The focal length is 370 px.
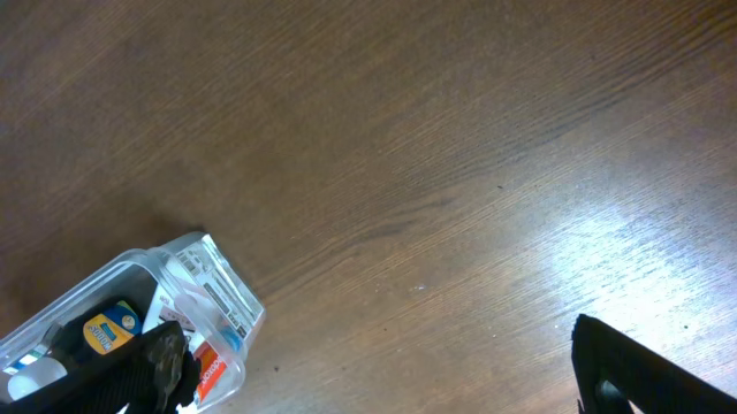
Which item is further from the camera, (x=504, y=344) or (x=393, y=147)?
(x=504, y=344)

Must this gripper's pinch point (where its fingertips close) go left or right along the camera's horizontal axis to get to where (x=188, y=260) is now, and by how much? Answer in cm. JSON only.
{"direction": "left", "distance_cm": 14.5}

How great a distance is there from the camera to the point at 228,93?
1.084 feet

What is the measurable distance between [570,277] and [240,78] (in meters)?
0.350

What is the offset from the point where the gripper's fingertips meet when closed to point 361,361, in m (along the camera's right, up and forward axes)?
(-0.004, -0.125, 0.287)

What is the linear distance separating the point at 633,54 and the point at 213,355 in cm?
41.6

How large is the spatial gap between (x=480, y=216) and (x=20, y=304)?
0.486 m

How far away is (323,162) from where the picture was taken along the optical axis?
33.8cm

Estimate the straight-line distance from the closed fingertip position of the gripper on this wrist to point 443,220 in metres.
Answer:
0.258

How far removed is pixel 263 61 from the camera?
322mm

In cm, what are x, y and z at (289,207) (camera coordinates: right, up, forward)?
(-7.0, -0.2, 35.0)

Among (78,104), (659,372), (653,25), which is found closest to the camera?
(659,372)

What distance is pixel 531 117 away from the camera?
1.038 feet

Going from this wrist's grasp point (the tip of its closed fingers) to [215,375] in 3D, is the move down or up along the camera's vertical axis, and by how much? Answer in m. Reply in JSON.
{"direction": "down", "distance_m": 0.098}

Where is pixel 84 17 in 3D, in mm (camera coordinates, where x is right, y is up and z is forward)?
(-246, 165, 325)

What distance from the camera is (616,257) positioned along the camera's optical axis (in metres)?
0.338

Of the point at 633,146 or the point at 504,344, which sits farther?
the point at 504,344

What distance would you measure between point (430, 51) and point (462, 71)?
32mm

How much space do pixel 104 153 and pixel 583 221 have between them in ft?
1.468

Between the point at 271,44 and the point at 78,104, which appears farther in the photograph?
the point at 78,104

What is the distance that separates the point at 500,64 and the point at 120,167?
1.172ft

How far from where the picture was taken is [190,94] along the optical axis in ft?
1.093

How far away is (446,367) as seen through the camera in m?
0.376

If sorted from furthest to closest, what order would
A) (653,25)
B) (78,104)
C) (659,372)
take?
(78,104)
(653,25)
(659,372)

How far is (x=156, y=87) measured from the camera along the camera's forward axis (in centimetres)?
33.4

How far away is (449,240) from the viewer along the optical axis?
346 millimetres

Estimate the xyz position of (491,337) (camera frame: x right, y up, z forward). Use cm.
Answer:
(12.4, -13.0, 36.5)
